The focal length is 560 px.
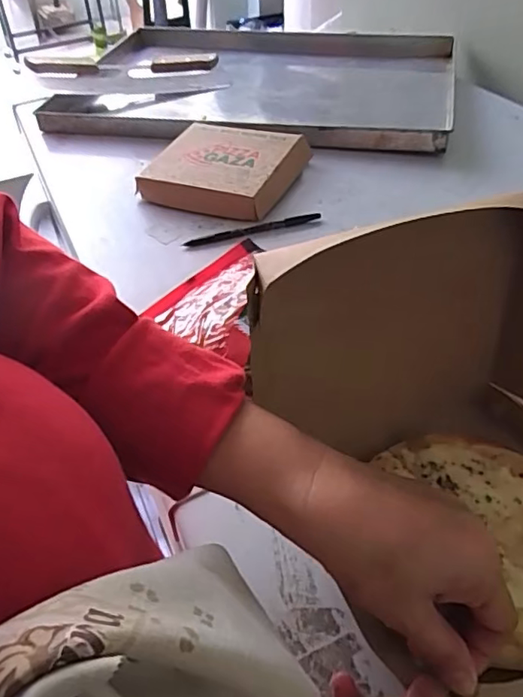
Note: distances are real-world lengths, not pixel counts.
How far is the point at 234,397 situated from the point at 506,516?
0.20m

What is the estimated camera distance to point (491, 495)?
367 mm

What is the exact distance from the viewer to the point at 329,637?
0.33m

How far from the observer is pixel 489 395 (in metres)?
0.41

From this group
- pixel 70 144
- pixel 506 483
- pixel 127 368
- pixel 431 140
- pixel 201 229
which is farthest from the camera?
pixel 70 144

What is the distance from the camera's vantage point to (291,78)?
3.402 ft

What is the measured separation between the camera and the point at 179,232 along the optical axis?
2.012 feet

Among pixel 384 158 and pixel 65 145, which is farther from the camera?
pixel 65 145

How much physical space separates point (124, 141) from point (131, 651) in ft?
2.51

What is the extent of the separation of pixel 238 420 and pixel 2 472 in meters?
0.11

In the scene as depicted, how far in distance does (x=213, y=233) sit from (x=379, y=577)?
17.23 inches

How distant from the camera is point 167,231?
614mm

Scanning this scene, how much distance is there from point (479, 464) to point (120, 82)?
0.84 metres

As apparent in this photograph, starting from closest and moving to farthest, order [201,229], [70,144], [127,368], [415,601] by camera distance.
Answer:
[415,601]
[127,368]
[201,229]
[70,144]

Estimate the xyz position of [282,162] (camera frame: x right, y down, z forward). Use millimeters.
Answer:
(24, -222, 652)

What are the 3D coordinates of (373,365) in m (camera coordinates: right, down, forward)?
(0.084, 0.011, 0.437)

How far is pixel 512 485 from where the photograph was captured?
1.216ft

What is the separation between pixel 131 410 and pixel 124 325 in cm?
4.5

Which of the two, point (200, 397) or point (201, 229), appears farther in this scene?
point (201, 229)

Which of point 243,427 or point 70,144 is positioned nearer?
point 243,427

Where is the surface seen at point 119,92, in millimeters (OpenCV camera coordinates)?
(-236, -424, 886)

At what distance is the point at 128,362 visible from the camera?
27.1cm

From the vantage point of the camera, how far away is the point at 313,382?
46.5 centimetres
